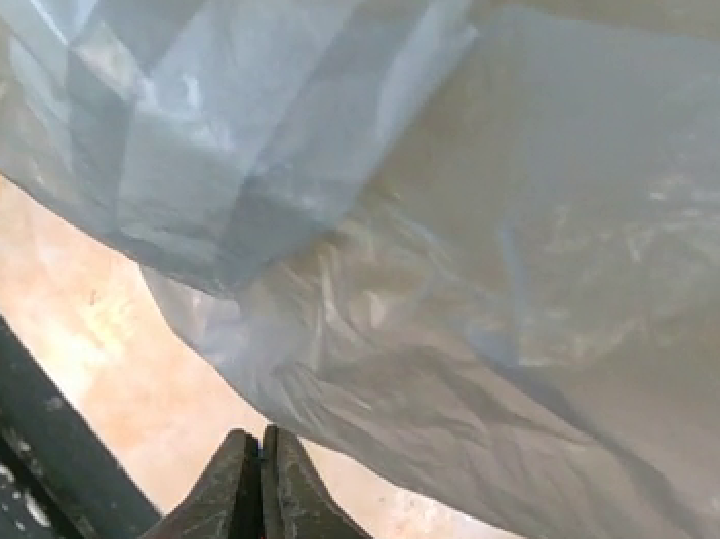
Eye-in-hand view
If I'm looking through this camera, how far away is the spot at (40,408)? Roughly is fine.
32 centimeters.

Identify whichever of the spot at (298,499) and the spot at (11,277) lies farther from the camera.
The spot at (11,277).

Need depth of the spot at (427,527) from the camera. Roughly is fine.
32 centimeters.

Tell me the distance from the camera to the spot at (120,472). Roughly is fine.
32 centimeters.

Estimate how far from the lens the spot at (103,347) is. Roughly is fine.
31 centimeters.

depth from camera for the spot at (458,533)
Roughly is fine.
32 centimeters.

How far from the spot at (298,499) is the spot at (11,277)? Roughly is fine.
24 centimeters.

